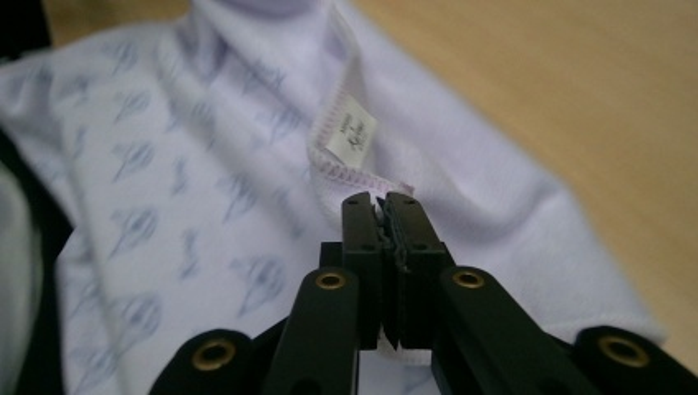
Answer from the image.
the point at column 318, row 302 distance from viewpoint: 6.4 cm
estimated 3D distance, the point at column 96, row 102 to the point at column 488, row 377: 31.4 cm
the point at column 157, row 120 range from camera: 25.3 cm
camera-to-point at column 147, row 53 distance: 28.9 cm
